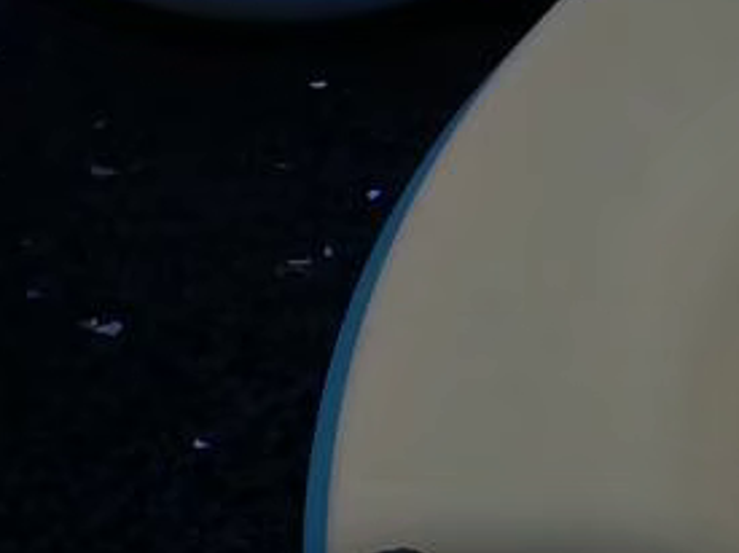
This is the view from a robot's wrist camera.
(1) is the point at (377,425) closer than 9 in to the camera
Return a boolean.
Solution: True
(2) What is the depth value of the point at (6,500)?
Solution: Approximately 14.3 cm.
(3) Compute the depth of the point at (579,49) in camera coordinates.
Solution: Approximately 13.1 cm.
